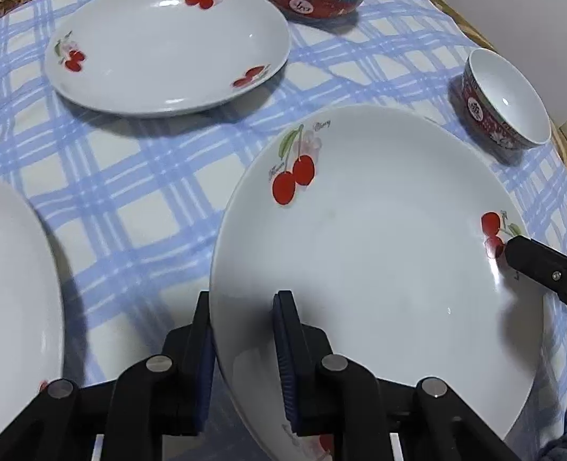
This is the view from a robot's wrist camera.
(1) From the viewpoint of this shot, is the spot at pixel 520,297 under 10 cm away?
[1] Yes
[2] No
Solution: [2]
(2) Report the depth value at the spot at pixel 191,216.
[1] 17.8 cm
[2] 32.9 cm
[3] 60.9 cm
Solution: [1]
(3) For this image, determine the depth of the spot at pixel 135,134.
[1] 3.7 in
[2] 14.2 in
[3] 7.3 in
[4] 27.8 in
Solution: [3]
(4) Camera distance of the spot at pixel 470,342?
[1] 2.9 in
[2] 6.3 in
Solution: [2]
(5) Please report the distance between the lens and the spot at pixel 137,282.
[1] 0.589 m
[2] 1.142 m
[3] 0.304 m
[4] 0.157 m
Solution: [4]
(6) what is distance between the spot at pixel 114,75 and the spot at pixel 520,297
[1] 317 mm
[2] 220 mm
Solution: [1]
